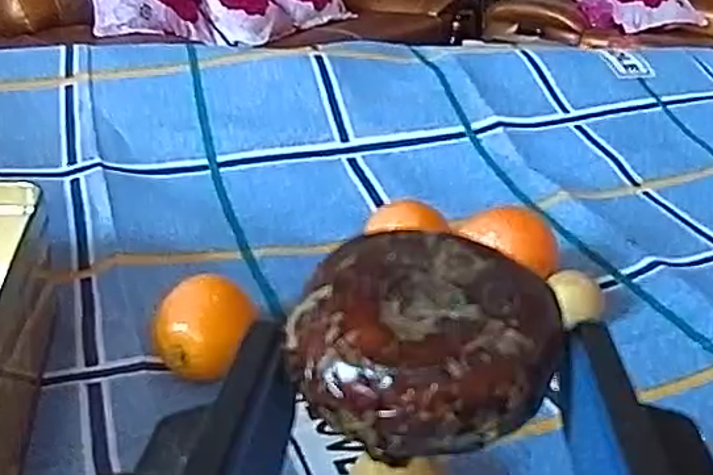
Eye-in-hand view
Suppose a camera move to centre the blue checked cloth near 712,163 is too large. Which side of centre will the blue checked cloth near 712,163 end up on, left or right?
a: left
b: right
Answer: a
Seen through the back of a slide of this image, which side holds the blue checked cloth near 712,163, left or right?
a: right
b: left
Answer: b
